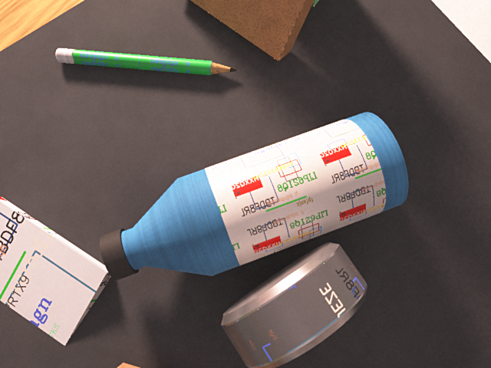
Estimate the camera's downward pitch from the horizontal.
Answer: 78°
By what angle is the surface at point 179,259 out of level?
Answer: 51°
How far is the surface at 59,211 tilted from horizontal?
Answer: 0°
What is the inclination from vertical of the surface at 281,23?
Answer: 28°
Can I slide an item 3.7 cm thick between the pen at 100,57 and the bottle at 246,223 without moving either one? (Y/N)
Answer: Y
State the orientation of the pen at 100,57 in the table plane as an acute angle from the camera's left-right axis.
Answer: 5°
